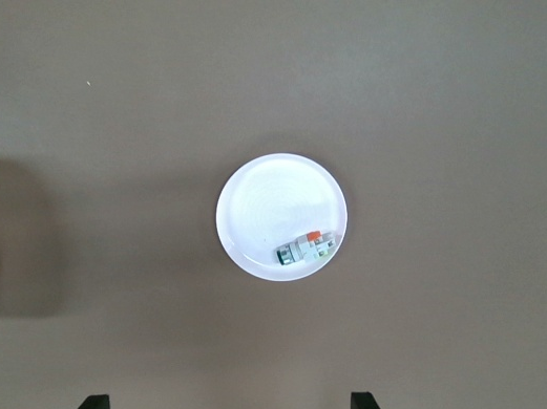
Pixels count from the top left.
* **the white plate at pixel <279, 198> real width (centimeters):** 19
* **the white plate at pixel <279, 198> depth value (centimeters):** 58
